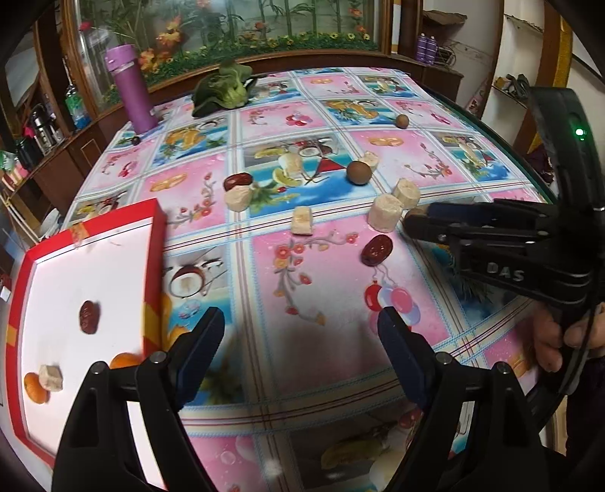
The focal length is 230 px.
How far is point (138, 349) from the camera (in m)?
0.132
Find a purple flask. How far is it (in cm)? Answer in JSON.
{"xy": [143, 111], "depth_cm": 34.3}
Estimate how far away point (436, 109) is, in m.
0.373
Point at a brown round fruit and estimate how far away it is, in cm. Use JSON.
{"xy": [358, 171], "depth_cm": 21.1}
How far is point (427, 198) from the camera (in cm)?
21.2
